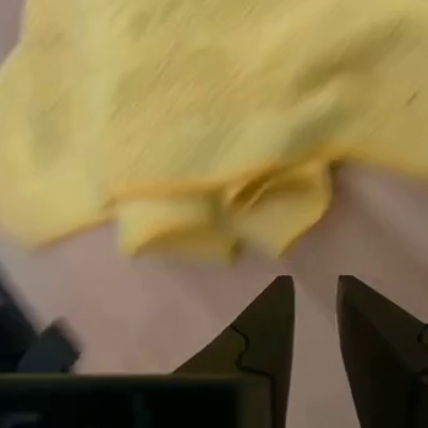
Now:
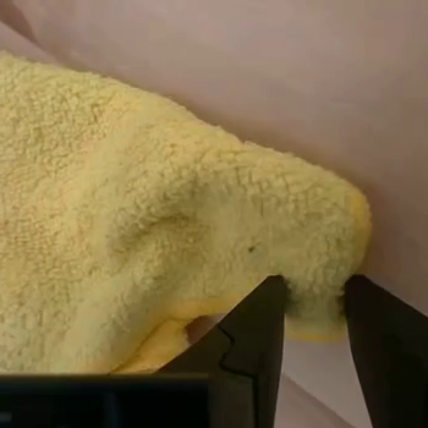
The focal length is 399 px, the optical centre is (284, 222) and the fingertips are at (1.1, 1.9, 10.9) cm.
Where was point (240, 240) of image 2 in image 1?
[402, 91]
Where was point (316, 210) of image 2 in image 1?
out of view
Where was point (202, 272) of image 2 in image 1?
[364, 115]
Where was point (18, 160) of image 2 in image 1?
out of view
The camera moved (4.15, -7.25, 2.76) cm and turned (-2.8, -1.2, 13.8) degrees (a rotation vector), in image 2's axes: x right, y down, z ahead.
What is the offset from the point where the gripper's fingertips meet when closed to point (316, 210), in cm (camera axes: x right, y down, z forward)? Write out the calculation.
Same point in image 1: out of view, so can't triangulate
Depth by eye ≈ 10.0 cm
Right of the camera = (x - centre x) * depth / focal length = (316 - 284) * 10.0 / 399 = 0.8 cm
Down from the camera = (y - centre y) * depth / focal length = (210 - 222) * 10.0 / 399 = -0.3 cm
Offset = (right, down, depth) - fingertips = (0.8, -0.3, 10.0) - (1.1, 1.9, 10.9) = (-0.3, -2.2, -0.9) cm
Between the fingers? no
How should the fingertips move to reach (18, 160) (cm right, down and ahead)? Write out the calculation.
Same point in image 1: out of view, so can't triangulate
Depth by eye ≈ 12.5 cm
Right of the camera = (x - centre x) * depth / focal length = (18 - 284) * 12.5 / 399 = -8.3 cm
Down from the camera = (y - centre y) * depth / focal length = (160 - 222) * 12.5 / 399 = -1.9 cm
Offset = (right, down, depth) - fingertips = (-8.3, -1.9, 12.5) - (1.1, 1.9, 10.9) = (-9.4, -3.8, 1.6) cm
Between the fingers? no
